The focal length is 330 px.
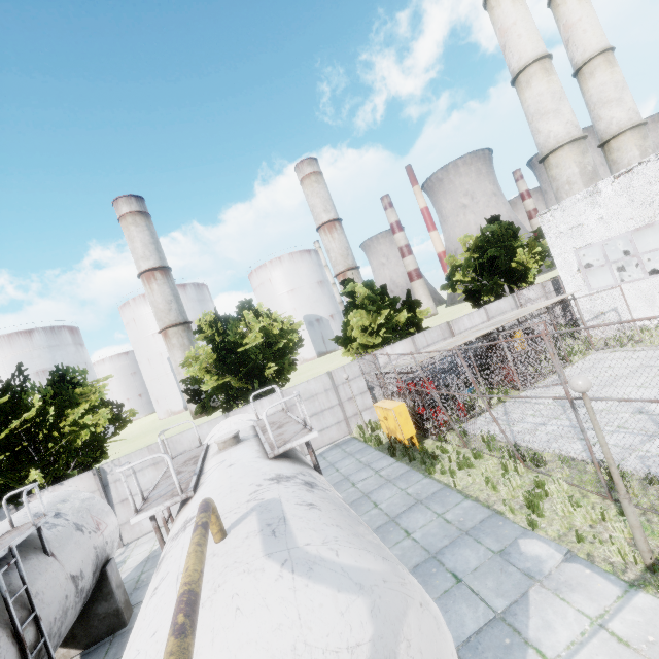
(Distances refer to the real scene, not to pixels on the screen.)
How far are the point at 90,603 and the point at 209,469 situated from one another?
697cm

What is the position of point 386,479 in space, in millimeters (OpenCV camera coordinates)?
(2073, 5435, 11953)

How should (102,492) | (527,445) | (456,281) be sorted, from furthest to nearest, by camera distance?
(456,281) > (102,492) > (527,445)

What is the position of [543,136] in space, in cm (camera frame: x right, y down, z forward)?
(1523, -1376, 2348)

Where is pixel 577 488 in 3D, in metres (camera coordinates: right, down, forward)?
(6.02, 3.87, 8.02)

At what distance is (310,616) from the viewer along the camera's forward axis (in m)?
2.45

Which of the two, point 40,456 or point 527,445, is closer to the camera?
point 527,445

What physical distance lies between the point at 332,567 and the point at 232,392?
705 inches

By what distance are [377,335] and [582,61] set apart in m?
27.6

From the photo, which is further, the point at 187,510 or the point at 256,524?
the point at 187,510

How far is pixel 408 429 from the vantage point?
1302 cm

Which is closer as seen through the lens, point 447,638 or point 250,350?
point 447,638

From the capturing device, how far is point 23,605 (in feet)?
20.3

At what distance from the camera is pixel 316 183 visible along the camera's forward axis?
69.1 m

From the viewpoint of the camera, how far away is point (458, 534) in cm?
797

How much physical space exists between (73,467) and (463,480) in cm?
1785

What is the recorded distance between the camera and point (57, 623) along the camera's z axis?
6840mm

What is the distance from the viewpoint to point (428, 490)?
10266mm

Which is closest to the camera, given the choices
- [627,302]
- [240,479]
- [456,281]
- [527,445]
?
[240,479]

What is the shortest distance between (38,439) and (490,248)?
100 ft

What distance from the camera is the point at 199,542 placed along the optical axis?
2387 millimetres

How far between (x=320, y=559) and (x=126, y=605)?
10.7 metres

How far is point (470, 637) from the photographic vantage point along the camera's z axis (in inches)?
219
